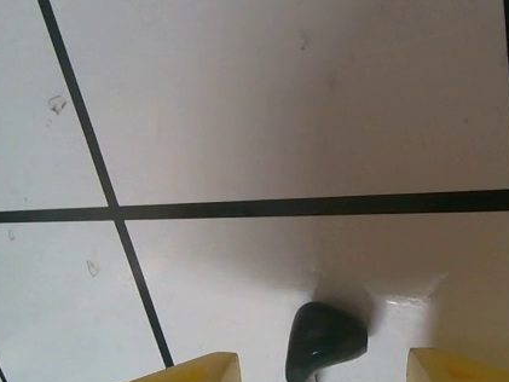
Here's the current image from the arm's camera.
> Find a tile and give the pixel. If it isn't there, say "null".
<289, 61>
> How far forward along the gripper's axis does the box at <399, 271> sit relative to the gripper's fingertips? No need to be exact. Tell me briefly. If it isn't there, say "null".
null
